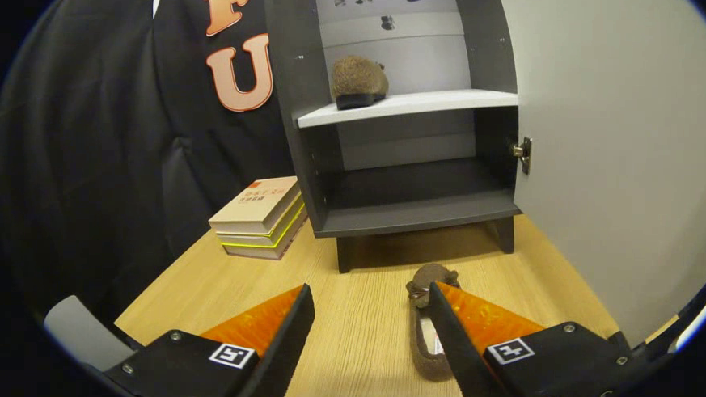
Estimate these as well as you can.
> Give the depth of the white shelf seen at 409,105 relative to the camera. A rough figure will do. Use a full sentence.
The camera is separated from the white shelf seen at 409,105 by 31 cm.
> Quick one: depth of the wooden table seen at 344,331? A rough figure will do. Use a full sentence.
The wooden table seen at 344,331 appears at a camera distance of 35 cm.
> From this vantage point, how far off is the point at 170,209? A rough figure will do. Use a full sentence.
Measured from the camera, the point at 170,209 is 84 cm away.
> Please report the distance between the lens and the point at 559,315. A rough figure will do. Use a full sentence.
In camera coordinates, the point at 559,315 has a depth of 26 cm.
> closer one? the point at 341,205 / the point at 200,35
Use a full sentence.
Between the point at 341,205 and the point at 200,35, the lens is nearest to the point at 341,205.
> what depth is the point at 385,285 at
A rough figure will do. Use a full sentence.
The point at 385,285 appears at a camera distance of 43 cm.
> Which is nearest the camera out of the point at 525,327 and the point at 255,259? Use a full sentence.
Depth-wise, of the point at 525,327 and the point at 255,259, the nearer is the point at 525,327.
